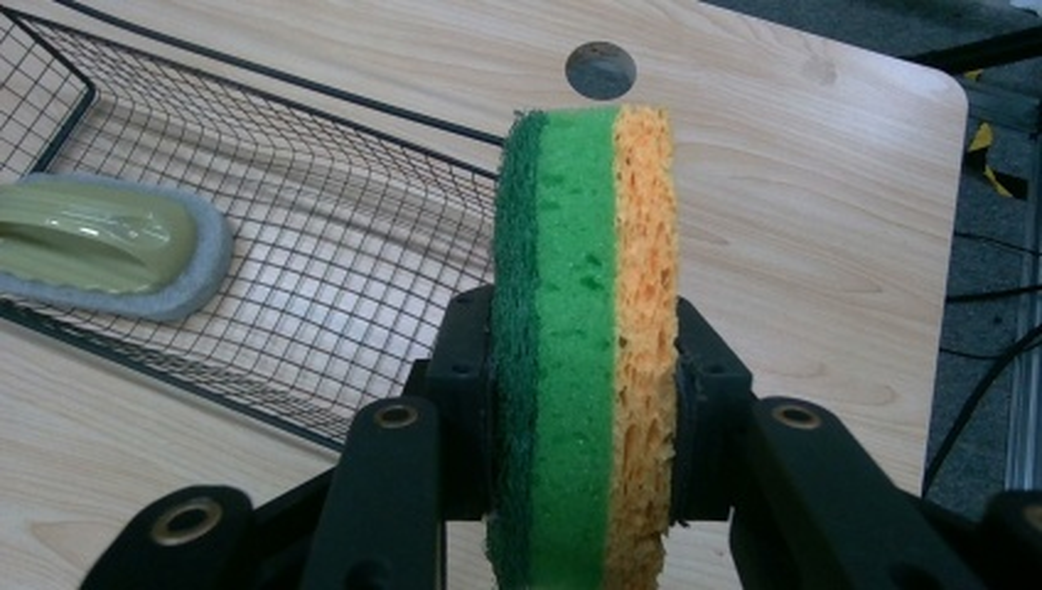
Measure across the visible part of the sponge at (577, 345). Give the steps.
Real size ~ 2.6 cm
Opposite edges: (494, 345), (671, 347)
Size in the image = sqrt((671 - 494)**2 + (347 - 345)**2) = 177 px
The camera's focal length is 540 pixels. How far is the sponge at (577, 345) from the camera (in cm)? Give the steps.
Distance from the camera = focal length * real size / size in the image = 540 * 2.6 / 177 = 7.9 cm
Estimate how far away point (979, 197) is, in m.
0.959
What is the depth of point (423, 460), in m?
0.063
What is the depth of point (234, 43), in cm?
37.6
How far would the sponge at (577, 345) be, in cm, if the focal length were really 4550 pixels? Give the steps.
Distance from the camera = focal length * real size / size in the image = 4550 * 2.6 / 177 = 66.8 cm
